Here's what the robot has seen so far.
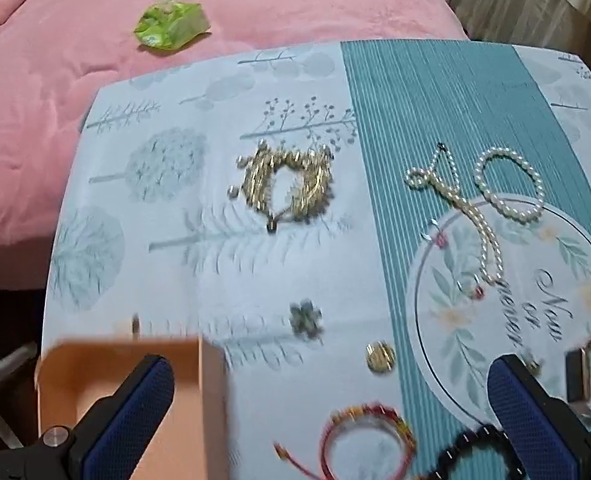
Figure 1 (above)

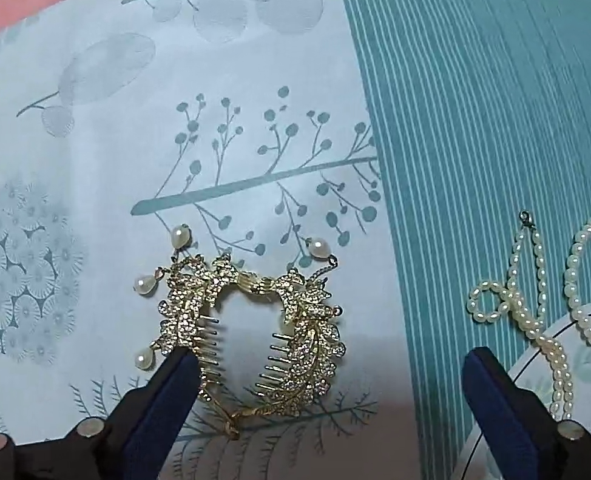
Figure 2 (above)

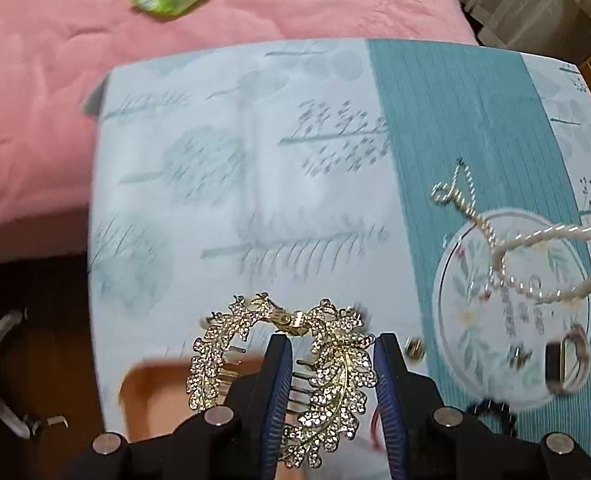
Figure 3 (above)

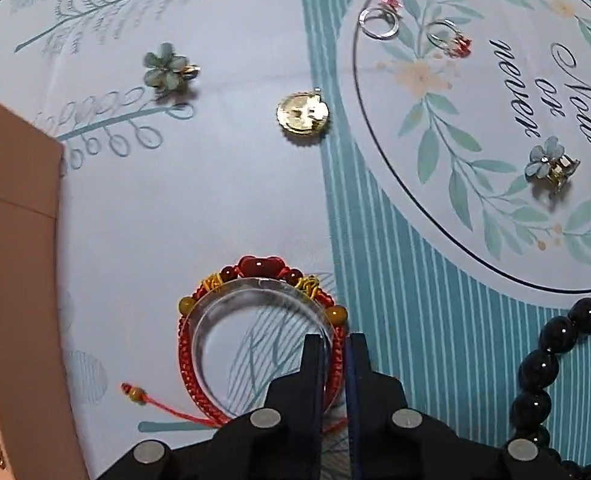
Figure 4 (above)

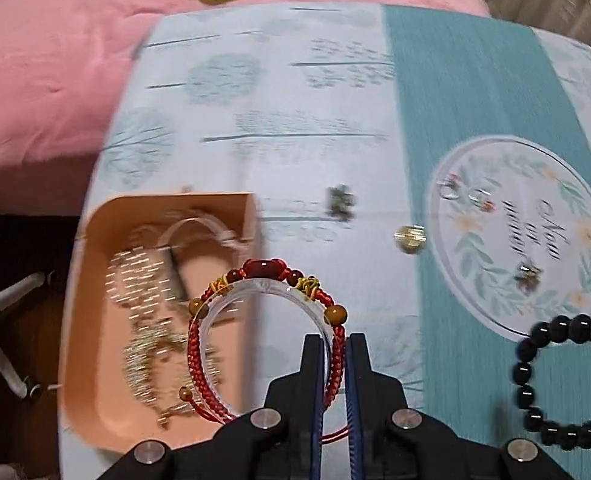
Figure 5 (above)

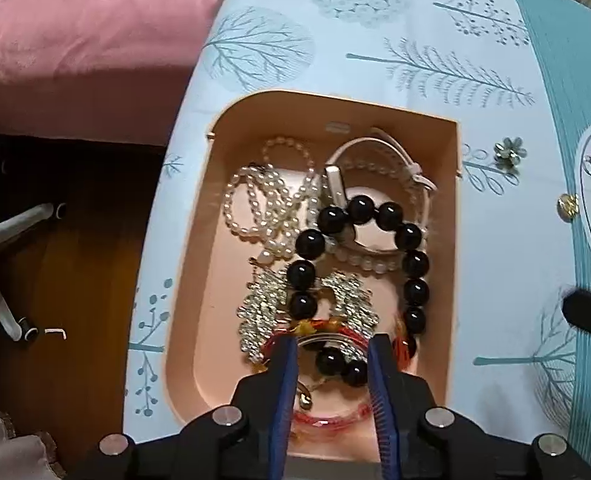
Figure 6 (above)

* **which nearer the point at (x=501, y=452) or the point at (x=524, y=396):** point at (x=501, y=452)
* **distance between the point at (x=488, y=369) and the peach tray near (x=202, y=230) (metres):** 0.182
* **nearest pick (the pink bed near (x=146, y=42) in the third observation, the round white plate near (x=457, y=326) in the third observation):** round white plate
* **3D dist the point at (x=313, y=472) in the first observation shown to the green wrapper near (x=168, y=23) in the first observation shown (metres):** 0.699
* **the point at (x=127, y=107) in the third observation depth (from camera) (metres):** 0.356
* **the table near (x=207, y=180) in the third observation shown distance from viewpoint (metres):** 0.335
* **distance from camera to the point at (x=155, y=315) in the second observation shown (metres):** 0.145
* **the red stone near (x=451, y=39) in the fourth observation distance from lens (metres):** 0.143
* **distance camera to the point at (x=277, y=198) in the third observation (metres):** 0.332
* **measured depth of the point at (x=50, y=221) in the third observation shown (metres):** 0.543
